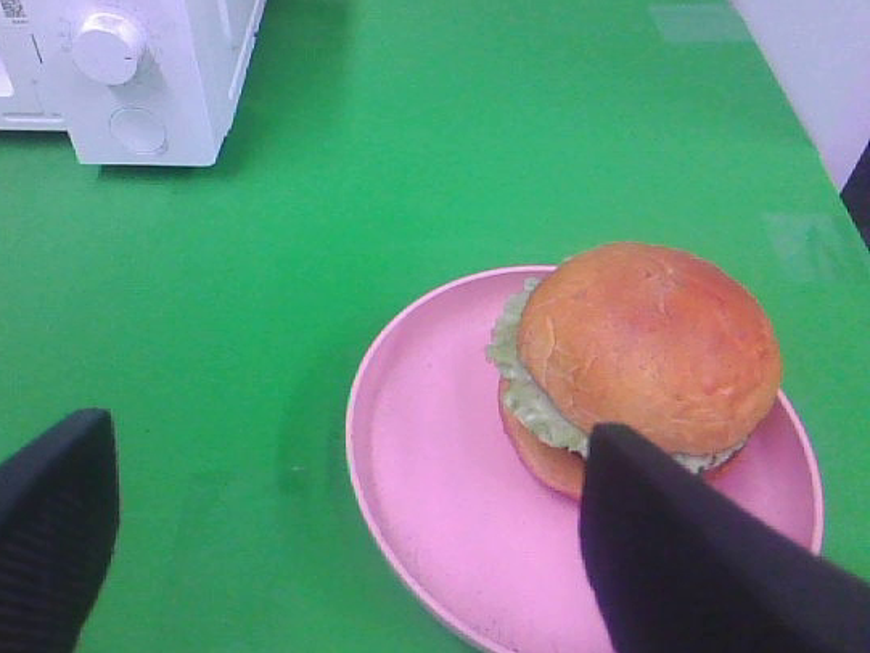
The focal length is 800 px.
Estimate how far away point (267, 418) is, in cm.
41.7
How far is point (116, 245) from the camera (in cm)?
50.6
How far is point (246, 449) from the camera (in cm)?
40.5
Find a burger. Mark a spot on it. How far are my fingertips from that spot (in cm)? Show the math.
Where the fingertips would meet: pixel (357, 470), depth ≈ 12.0 cm
Burger: pixel (640, 359), depth ≈ 32.7 cm
Ahead = object depth − fingertip depth = 32.7 − 12.0 = 20.7 cm
Right of the fingertips ≈ 11.5 cm
Down from the fingertips ≈ 0.8 cm
Distance = √(ahead² + right² + down²) = √(20.7² + 11.5² + 0.8²) = 23.7 cm
